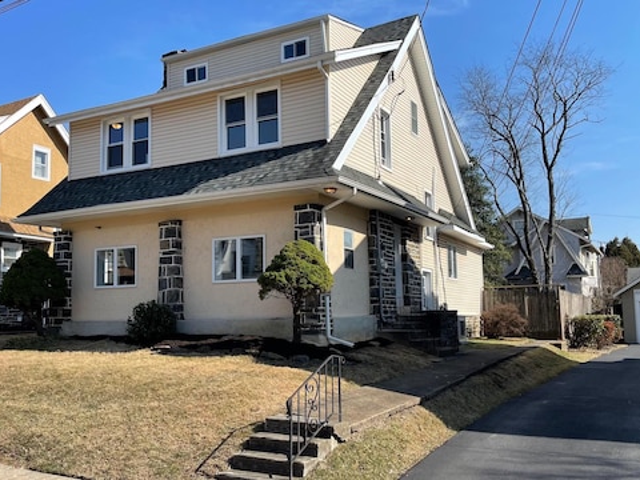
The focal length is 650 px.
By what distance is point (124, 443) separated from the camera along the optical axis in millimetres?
7684

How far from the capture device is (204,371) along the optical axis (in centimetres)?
1047

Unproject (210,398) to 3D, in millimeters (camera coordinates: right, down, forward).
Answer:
(-1520, 2181, 8866)

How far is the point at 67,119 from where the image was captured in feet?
56.6

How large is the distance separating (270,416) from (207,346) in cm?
510

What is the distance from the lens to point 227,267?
47.2 feet

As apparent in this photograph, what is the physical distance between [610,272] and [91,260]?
4015 centimetres

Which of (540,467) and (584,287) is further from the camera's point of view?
(584,287)

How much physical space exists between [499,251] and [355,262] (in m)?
22.8

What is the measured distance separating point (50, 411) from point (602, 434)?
7.44 m

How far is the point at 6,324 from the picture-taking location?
68.3 ft

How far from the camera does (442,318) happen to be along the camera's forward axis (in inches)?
621

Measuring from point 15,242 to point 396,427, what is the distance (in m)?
18.1

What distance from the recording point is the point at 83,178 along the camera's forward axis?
17.3 metres

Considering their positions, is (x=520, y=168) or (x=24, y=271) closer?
(x=24, y=271)

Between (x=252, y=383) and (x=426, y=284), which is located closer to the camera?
(x=252, y=383)

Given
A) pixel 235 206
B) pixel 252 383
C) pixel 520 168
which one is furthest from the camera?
pixel 520 168

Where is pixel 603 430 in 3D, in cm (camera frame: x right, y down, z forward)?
(377, 253, 873)

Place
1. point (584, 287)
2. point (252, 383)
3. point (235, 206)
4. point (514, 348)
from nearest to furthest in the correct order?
point (252, 383) < point (235, 206) < point (514, 348) < point (584, 287)

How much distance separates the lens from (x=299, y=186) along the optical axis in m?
12.6

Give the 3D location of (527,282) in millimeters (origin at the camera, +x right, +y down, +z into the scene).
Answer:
(12912, 2615, 40731)

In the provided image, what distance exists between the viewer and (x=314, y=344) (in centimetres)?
1285

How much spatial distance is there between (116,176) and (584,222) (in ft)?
138
